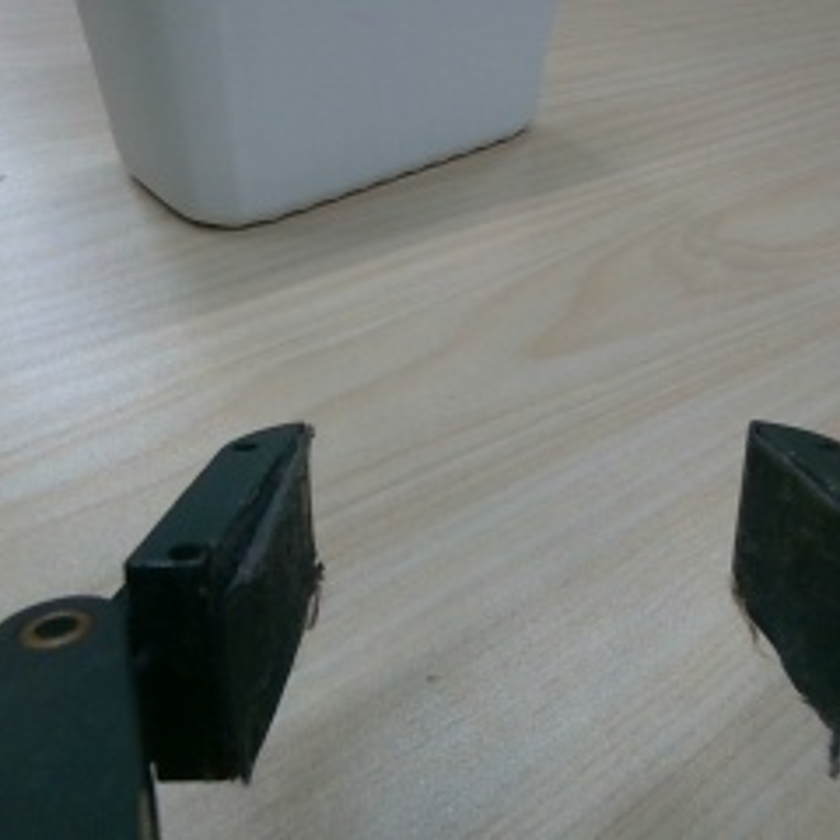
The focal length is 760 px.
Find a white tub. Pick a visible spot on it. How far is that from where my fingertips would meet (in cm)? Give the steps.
Where the fingertips would meet: pixel (530, 470), depth ~ 11.4 cm
White tub: pixel (320, 96), depth ~ 20.4 cm
Ahead = object depth - fingertip depth = 20.4 - 11.4 = 9.0 cm
Right of the fingertips ~ -4.9 cm
Down from the fingertips ~ -9.5 cm
Straight-line distance = sqrt(ahead**2 + right**2 + down**2) = sqrt(9.0**2 + (-4.9)**2 + (-9.5)**2) = 14.0 cm
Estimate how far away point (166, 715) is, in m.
0.069
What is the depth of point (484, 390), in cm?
18.1
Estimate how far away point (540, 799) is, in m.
0.116
